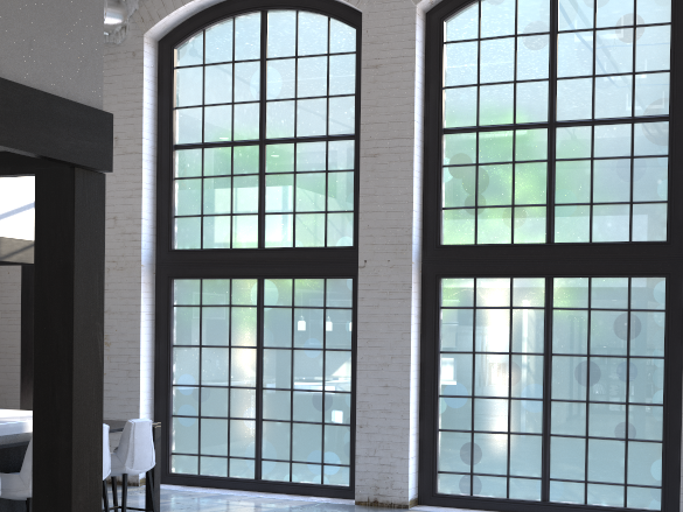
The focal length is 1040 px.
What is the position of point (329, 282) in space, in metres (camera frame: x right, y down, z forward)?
(-0.12, 0.27, 10.43)

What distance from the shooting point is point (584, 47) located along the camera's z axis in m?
9.56

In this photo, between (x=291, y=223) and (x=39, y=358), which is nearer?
(x=39, y=358)

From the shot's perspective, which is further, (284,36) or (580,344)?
(284,36)

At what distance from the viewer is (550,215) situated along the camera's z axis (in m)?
9.53

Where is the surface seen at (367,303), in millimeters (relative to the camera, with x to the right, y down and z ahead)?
(247, 459, 9908)

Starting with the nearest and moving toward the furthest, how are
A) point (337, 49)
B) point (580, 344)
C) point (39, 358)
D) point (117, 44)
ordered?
1. point (39, 358)
2. point (580, 344)
3. point (337, 49)
4. point (117, 44)

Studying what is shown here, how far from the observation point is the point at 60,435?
10.8ft

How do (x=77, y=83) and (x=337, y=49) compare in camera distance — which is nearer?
(x=77, y=83)

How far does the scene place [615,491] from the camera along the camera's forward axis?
9128 mm

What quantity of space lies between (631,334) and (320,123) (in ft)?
12.3

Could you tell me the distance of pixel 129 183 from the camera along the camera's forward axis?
11.1 metres

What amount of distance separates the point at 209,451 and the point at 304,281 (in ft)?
6.88

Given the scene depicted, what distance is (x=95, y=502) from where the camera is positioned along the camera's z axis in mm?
3371

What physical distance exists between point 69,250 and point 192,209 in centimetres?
787

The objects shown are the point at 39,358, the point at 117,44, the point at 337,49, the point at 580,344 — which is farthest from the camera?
the point at 117,44

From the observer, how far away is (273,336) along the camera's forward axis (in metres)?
10.6

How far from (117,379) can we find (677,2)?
6.64 meters

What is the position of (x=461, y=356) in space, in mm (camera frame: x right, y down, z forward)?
(1150, 957, 9817)

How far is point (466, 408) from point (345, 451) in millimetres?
1350

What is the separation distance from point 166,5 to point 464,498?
5.88 m

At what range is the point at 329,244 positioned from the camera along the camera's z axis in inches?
412

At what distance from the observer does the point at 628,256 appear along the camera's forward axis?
919 cm
